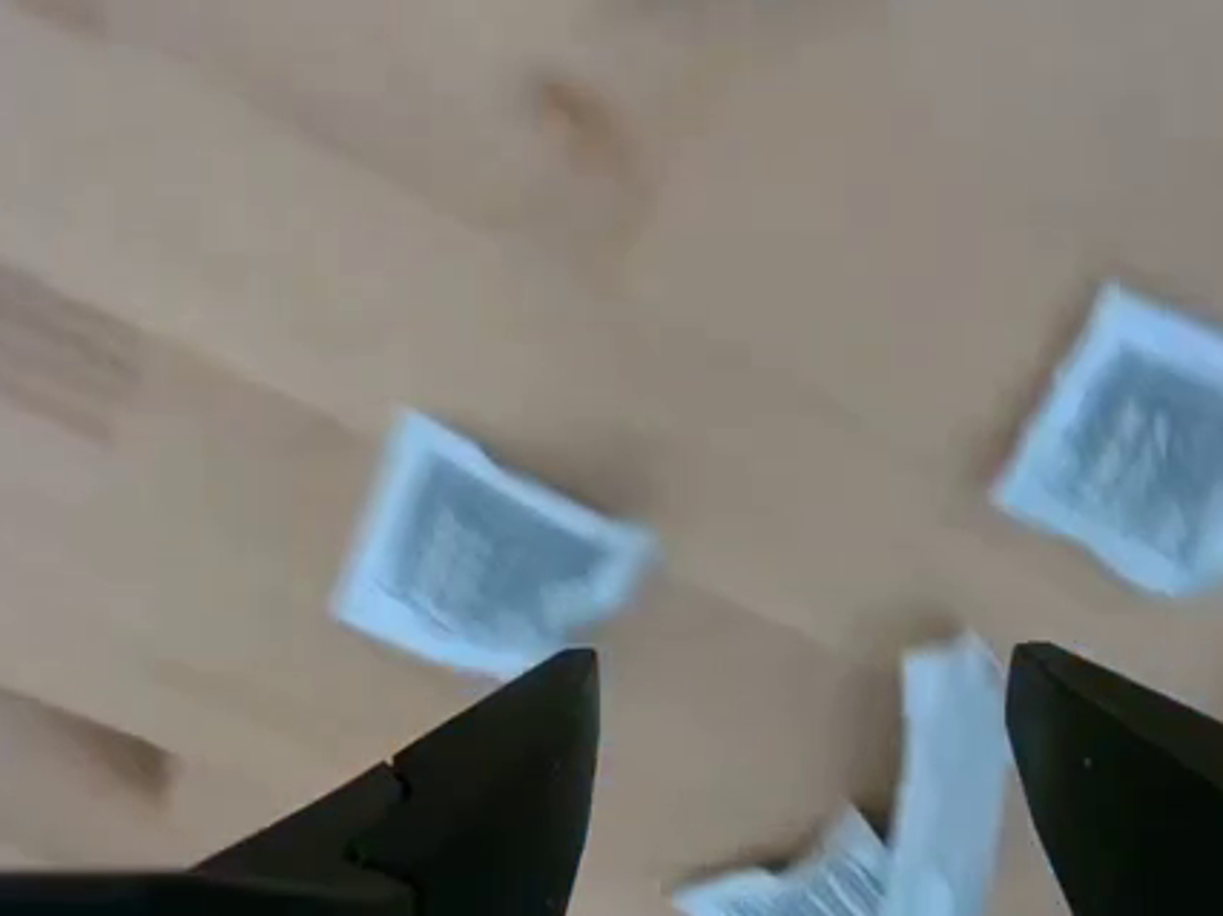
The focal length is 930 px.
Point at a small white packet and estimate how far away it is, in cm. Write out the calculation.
Position in the image: (492, 569)
Edges: (365, 510), (594, 624)
Span in pixels = √((594 - 365)² + (624 - 510)²) = 256 px
True span ≈ 5.3 cm
Depth = focal length · true span / span in pixels = 930 · 5.3 / 256 = 19.3 cm
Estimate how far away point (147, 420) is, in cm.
18.3
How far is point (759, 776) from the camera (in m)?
0.224
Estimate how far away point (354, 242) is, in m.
0.177
